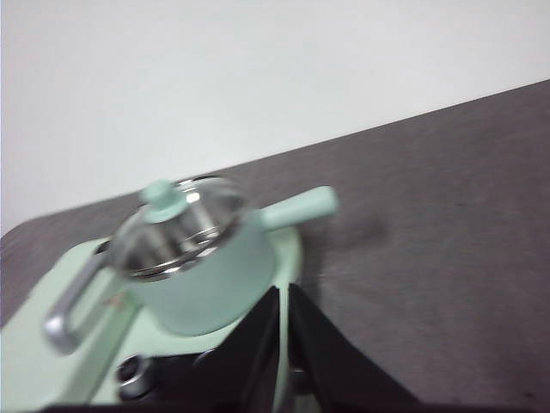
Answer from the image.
[request] How far must I push the gripper forward so the fingertips line up with the chrome handle located at (65, 340)? Tell me briefly.
[reply] 19.4 centimetres more.
[request] What left-right and up-down translation of the end effector aligns it with the chrome handle located at (65, 340), leaving depth alone? Tell me briefly.
[reply] Roughly 20.5 centimetres left and 18.1 centimetres down.
